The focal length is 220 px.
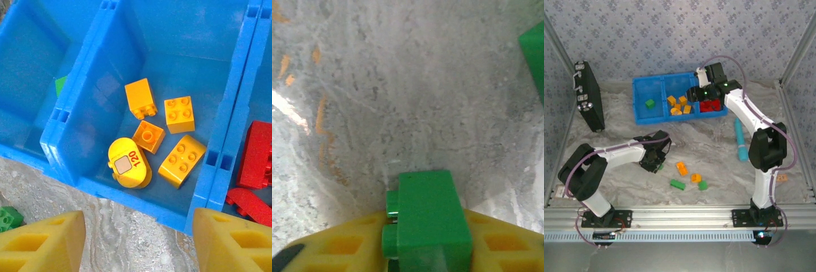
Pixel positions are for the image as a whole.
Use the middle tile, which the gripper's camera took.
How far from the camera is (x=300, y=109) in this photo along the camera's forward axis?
0.07 m

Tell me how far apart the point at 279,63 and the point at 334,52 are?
0.051 feet

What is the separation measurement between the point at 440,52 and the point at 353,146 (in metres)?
0.04

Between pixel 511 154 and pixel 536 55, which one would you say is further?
pixel 511 154

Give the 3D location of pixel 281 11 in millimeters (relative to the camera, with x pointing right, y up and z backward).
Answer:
(-33, 32, -59)

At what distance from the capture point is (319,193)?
8.3 centimetres

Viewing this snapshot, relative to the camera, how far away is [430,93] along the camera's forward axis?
0.07m

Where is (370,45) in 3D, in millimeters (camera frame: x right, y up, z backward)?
(-11, 26, -64)

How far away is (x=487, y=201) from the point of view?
9.5cm

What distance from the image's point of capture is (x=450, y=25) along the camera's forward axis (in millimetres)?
65

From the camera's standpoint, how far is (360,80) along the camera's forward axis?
0.224ft

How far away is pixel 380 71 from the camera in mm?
68

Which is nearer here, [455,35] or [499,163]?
[455,35]

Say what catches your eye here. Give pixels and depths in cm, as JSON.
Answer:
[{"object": "green lego", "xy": [429, 216], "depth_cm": 6.4}]

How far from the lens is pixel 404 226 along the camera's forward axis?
2.42 inches

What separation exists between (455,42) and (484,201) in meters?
0.07
